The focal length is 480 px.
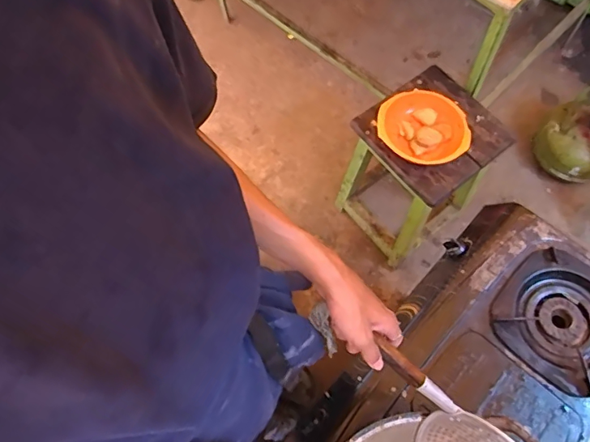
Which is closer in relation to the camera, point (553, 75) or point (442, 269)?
point (442, 269)

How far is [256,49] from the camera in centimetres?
191.4

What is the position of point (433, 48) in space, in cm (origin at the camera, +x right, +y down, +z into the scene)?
(55.5, -68.6, 187.8)

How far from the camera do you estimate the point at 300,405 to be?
1.314 m

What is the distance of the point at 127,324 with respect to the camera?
30.0cm

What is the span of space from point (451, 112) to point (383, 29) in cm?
86.2

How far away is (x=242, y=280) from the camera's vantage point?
0.392m

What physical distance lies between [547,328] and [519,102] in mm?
1194

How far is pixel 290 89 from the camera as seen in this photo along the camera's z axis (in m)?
1.812

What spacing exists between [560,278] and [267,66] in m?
1.391

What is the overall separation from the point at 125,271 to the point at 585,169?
1.560m

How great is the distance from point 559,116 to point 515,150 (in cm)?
18.4

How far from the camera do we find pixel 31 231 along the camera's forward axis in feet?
0.737

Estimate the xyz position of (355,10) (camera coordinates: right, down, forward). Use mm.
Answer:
(247, -856, 1931)

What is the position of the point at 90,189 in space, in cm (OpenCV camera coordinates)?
(-10.5, -1.6, 25.0)

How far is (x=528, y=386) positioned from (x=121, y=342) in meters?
0.700

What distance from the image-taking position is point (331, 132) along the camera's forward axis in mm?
1696

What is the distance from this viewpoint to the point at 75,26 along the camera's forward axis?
21.9 centimetres

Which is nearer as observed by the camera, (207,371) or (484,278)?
(207,371)

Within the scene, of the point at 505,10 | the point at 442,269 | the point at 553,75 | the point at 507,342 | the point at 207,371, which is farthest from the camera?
the point at 553,75

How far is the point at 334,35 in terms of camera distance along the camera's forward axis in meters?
1.935

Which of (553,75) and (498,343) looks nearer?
(498,343)

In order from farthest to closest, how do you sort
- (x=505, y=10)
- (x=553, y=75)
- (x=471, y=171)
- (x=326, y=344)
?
(x=553, y=75) > (x=471, y=171) > (x=505, y=10) > (x=326, y=344)
